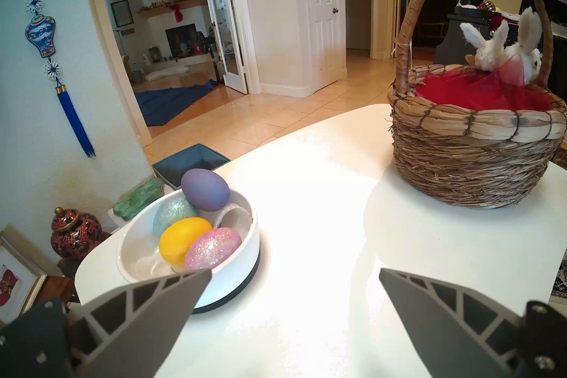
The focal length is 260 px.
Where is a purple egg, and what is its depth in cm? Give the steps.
Pixel: (204, 188)
Edges: (187, 170), (222, 208)
Apparent size = √((222 - 187)² + (208 - 170)²) = 52 px
True size ≈ 5.3 cm
Depth = focal length × true size / apparent size = 260 × 5.3 / 52 = 26.5 cm
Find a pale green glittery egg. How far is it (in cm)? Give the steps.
Pixel: (174, 212)
Edges: (152, 222), (189, 202)
Apparent size = √((189 - 152)² + (222 - 202)²) = 42 px
True size ≈ 4.5 cm
Depth = focal length × true size / apparent size = 260 × 4.5 / 42 = 27.9 cm
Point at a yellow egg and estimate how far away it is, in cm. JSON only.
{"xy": [182, 239], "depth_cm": 23.2}
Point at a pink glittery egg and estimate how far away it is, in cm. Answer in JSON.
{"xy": [212, 249], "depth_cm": 21.6}
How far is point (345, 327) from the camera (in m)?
0.21
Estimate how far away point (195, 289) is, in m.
0.10
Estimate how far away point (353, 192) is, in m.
0.34
